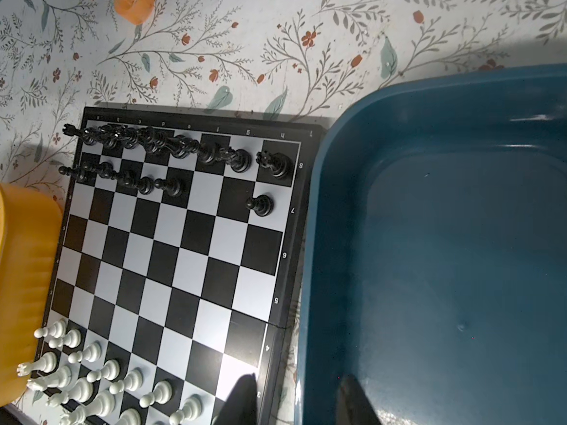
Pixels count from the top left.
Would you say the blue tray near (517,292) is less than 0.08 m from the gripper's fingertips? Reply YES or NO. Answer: NO
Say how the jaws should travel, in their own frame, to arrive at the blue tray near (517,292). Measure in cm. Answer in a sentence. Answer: Measured from the fingertips in the end effector's frame, the blue tray near (517,292) lies 13.1 cm right, 4.1 cm down and 8.7 cm forward.
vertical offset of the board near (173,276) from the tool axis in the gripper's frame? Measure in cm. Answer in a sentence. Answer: In the end effector's frame, the vertical correction needed to align with the board near (173,276) is 9.0 cm down.
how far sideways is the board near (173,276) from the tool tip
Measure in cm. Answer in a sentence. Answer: To be in line with the board near (173,276), the fingertips should slide 10.5 cm left.
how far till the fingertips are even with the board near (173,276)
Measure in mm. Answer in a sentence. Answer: Only counting the approach direction, the board near (173,276) is forward of the fingertip plane by 166 mm.
